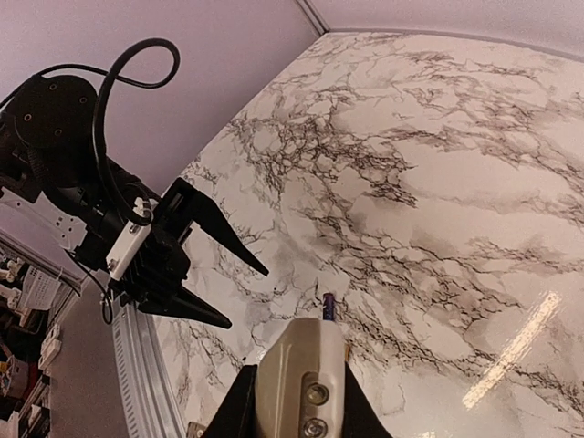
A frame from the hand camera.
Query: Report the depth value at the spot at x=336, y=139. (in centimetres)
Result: About 45.6 cm.
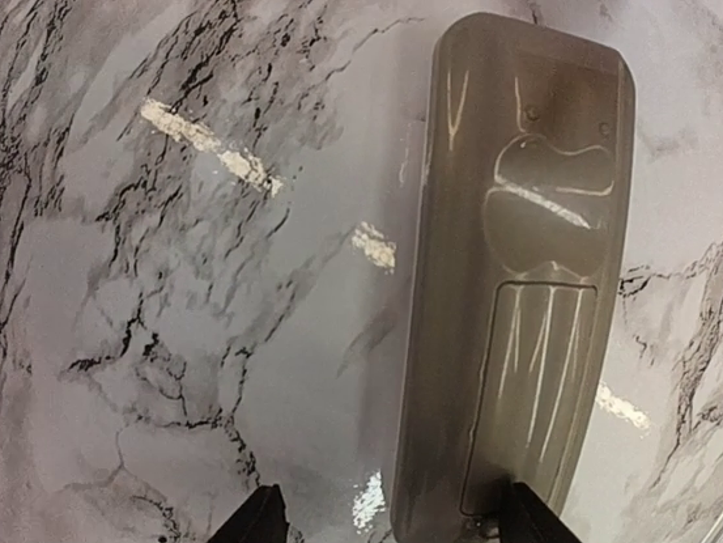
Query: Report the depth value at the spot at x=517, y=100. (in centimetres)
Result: About 8.0 cm.
